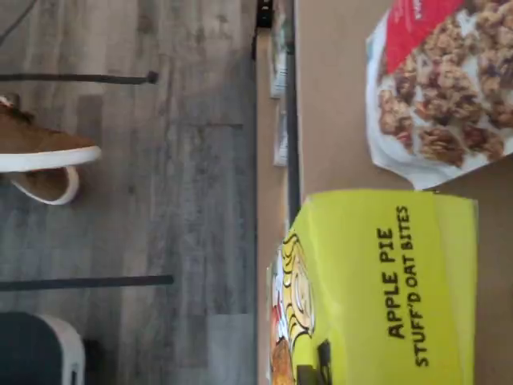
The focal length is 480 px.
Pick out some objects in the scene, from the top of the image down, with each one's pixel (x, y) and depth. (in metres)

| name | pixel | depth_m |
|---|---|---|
| granola bag | [439, 90] | 0.245 |
| brown shoe | [25, 145] | 0.872 |
| brown shoe | [55, 186] | 0.990 |

